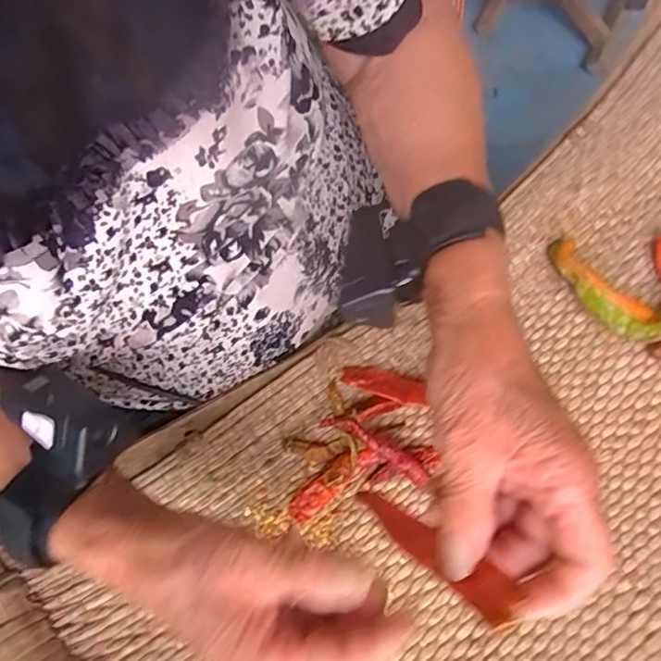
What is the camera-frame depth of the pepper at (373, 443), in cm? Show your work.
Opposite edges: (334, 416), (432, 482)
Physical size across the line of sight ≈ 7.8 cm
Size in pixels = √((432 − 334)² + (482 − 416)²) = 118 px
Focal length ≈ 530 px
Depth = focal length × physical size / size in pixels = 530 × 7.8 / 118 = 35.0 cm
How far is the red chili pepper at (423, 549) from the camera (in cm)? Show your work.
Opposite edges: (362, 491), (512, 623)
Physical size across the line of sight ≈ 9.3 cm
Size in pixels = √((512 − 362)² + (623 − 491)²) = 200 px
Depth = focal length × physical size / size in pixels = 530 × 9.3 / 200 = 24.6 cm
